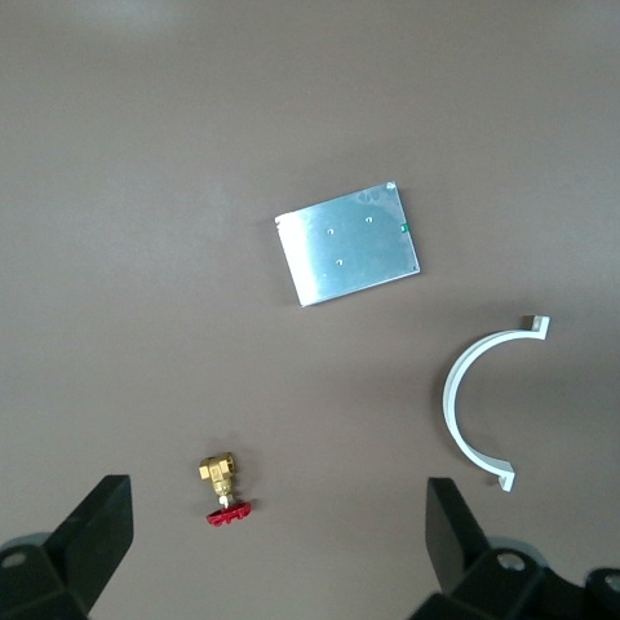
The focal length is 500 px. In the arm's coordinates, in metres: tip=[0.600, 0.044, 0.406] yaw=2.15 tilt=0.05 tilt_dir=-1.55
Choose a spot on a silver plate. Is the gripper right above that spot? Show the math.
Silver plate: at (348, 242)
Where the gripper would land: (316, 347)
Gap right in the image ≈ 0.036 m
Gap up in the image ≈ 0.115 m
Image right, in the arm's axes = (cos(yaw), sin(yaw)) = (cos(2.15), sin(2.15)) = (-0.547, 0.837)
Image up, in the arm's axes = (-sin(yaw), cos(yaw)) = (-0.837, -0.547)
Move = gap right × image right + gap up × image up = 0.036 × (-0.547, 0.837) + 0.115 × (-0.837, -0.547) = (-0.116, -0.033) m
Goal = tip + move = (0.600, 0.044) + (-0.116, -0.033) = (0.484, 0.011) m
Length of the move = √((-0.116)² + (-0.033)²) = 0.121 m
Lined up (within 0.02 m)? 0.121 ≥ 0.02, so no
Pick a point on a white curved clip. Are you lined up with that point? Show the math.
White curved clip: at (451, 399)
Where the gripper would land: (316, 347)
Gap right in the image ≈ 0.147 m
Gap up in the image ≈ -0.057 m
Image right, in the arm's axes = (cos(yaw), sin(yaw)) = (cos(2.15), sin(2.15)) = (-0.547, 0.837)
Image up, in the arm's axes = (-sin(yaw), cos(yaw)) = (-0.837, -0.547)
Move = gap right × image right + gap up × image up = 0.147 × (-0.547, 0.837) + (-0.057) × (-0.837, -0.547) = (-0.033, 0.154) m
Goal = tip + move = (0.600, 0.044) + (-0.033, 0.154) = (0.567, 0.198) m
Length of the move = √((-0.033)² + 0.154²) = 0.157 m
Lined up (within 0.02 m)? 0.157 ≥ 0.02, so no
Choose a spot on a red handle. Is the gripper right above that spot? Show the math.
Red handle: at (230, 514)
Where the gripper would land: (316, 347)
Gap right in the image ≈ -0.102 m
Gap up in the image ≈ -0.187 m
Image right, in the arm's axes = (cos(yaw), sin(yaw)) = (cos(2.15), sin(2.15)) = (-0.547, 0.837)
Image up, in the arm's axes = (-sin(yaw), cos(yaw)) = (-0.837, -0.547)
Move = gap right × image right + gap up × image up = -0.102 × (-0.547, 0.837) + (-0.187) × (-0.837, -0.547) = (0.212, 0.017) m
Goal = tip + move = (0.600, 0.044) + (0.212, 0.017) = (0.812, 0.061) m
Length of the move = √(0.212² + 0.017²) = 0.213 m
Lined up (within 0.02 m)? 0.213 ≥ 0.02, so no
